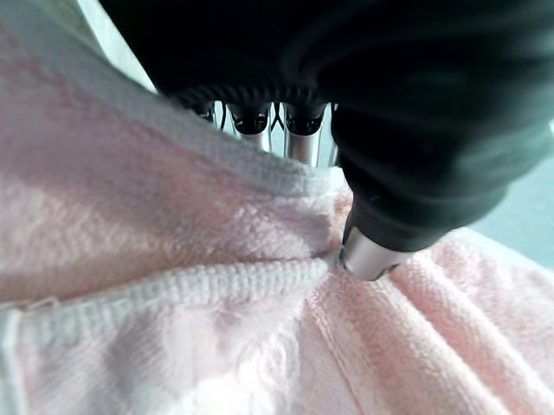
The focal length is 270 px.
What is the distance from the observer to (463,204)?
0.202 ft

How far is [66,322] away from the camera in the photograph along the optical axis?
0.111 m

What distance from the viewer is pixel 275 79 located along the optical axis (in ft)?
0.241

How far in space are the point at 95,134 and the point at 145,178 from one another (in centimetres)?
2.7

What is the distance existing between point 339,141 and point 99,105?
0.340 feet

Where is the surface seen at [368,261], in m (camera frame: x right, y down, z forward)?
(0.031, 0.014, 0.097)

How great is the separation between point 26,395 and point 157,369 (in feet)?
0.154

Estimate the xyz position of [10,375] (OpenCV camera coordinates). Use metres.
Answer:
(-0.102, 0.057, 0.098)

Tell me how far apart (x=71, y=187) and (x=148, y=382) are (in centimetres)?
9.3

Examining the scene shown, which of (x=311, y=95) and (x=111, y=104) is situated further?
(x=111, y=104)

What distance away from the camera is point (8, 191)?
117 mm

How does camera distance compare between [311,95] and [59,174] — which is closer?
[311,95]

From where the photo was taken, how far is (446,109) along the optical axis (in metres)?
0.046

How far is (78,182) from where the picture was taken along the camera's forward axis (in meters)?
0.123

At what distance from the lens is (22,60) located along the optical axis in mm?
100

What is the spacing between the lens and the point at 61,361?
0.349ft

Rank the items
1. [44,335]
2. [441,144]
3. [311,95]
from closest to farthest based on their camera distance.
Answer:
[441,144] < [311,95] < [44,335]

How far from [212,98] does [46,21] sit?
0.230 ft

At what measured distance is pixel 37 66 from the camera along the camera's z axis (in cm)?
10.3

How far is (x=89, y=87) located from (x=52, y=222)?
6.2 cm

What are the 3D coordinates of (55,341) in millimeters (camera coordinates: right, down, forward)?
(-92, 47, 108)

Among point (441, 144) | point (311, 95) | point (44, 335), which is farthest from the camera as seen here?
point (44, 335)
